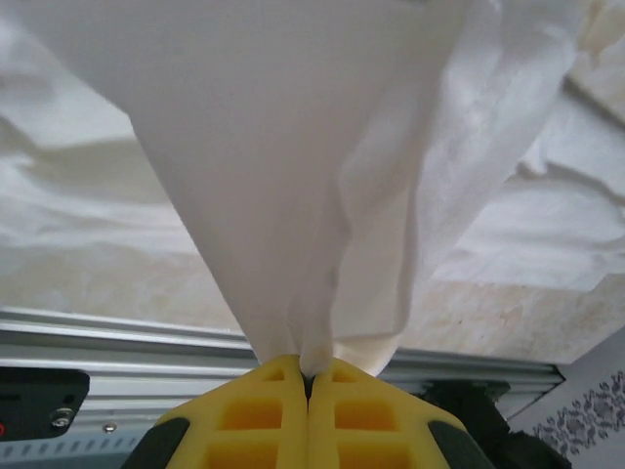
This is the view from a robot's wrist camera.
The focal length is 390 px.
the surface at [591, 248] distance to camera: 344mm
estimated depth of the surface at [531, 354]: 556mm
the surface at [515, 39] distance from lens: 189mm
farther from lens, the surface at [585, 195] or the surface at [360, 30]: the surface at [585, 195]
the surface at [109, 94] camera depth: 148mm
